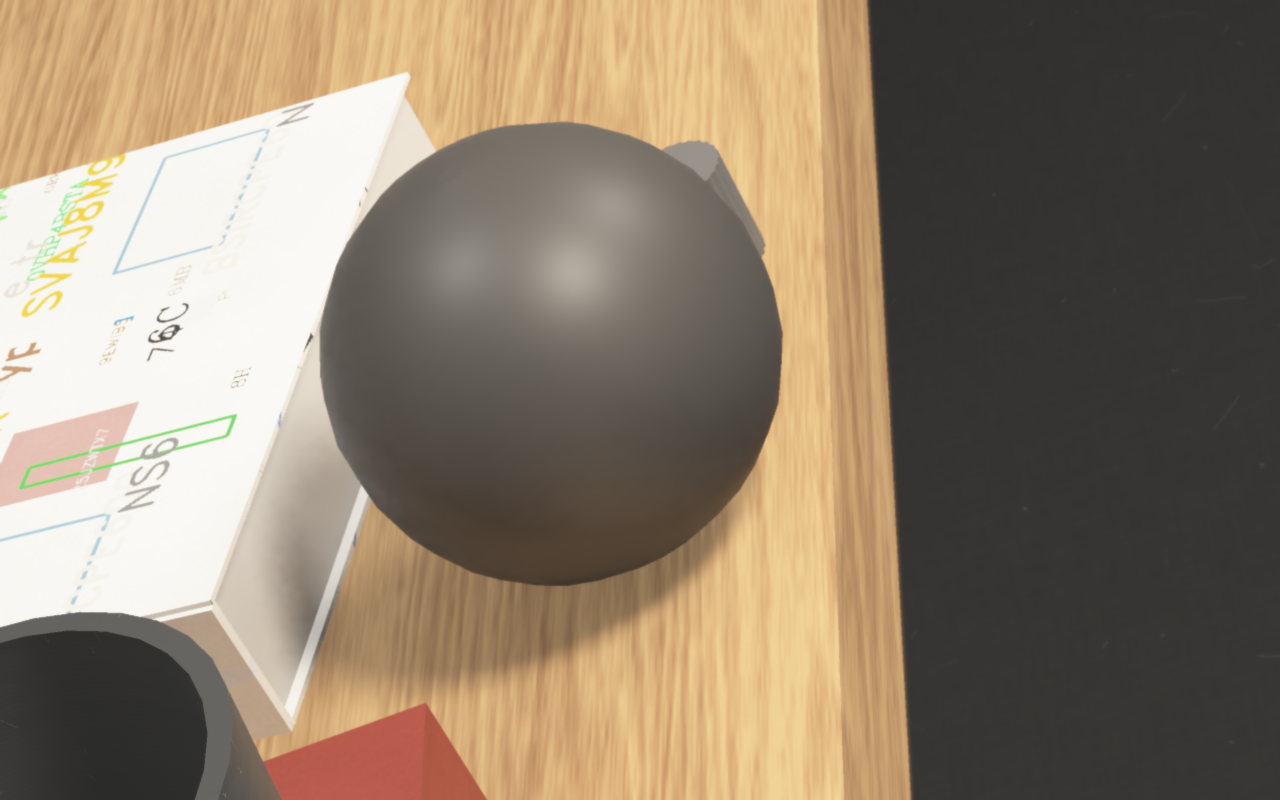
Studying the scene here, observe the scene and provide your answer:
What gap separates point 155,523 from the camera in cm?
59.8

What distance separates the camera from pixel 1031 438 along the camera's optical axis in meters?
2.104

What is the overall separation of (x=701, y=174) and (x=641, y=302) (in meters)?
0.084

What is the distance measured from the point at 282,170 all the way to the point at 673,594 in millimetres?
132

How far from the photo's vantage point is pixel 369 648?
59.7cm

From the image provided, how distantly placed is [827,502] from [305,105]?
0.490ft

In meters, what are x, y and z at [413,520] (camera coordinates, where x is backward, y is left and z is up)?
(-0.560, 0.032, -0.017)

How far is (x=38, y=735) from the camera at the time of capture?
1.498ft

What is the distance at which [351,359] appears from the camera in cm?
55.5

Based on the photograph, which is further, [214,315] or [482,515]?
[214,315]

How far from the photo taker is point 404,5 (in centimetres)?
75.6

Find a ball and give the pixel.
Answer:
[550, 353]

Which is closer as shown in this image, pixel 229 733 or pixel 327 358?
pixel 229 733

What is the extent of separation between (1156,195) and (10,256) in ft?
5.233

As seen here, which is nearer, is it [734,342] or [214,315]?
[734,342]

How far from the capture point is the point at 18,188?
27.75 inches

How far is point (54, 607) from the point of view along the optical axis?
59.2cm

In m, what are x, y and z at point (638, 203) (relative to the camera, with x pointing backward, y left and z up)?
(-0.550, 0.000, 0.027)
